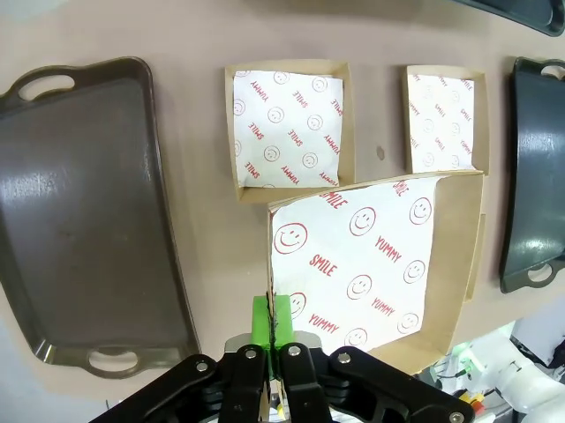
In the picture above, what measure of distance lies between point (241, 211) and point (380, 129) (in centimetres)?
19.2

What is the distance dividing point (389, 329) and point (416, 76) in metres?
0.30

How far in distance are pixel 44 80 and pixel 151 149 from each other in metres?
0.17

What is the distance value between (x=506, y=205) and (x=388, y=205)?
40.0 cm

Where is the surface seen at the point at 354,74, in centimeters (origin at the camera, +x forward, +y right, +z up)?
(34.1, 8.4, 16.4)

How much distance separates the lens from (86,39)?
0.28 m

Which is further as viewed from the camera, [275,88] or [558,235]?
[558,235]

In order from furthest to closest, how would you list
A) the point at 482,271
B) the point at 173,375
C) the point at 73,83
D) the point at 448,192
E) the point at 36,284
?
the point at 482,271, the point at 36,284, the point at 73,83, the point at 448,192, the point at 173,375

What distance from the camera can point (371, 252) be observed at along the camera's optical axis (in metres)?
0.17

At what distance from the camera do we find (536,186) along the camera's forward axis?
16.56 inches

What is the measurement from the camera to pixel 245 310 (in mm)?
404

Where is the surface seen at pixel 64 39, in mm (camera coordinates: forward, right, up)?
(275, -261, 211)

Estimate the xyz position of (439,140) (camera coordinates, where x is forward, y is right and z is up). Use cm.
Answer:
(37.4, 20.4, 9.7)

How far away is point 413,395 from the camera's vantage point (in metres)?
0.08

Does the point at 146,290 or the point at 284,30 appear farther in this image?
the point at 146,290

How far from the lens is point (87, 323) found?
0.37 m

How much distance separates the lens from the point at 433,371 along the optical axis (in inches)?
26.60

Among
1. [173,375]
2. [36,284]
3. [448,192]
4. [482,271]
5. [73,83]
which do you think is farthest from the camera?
[482,271]

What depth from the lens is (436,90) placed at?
1.160 feet

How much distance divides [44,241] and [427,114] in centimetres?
51.9

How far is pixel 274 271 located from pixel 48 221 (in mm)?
340

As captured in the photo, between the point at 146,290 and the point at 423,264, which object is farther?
the point at 146,290

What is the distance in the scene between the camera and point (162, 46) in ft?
0.99
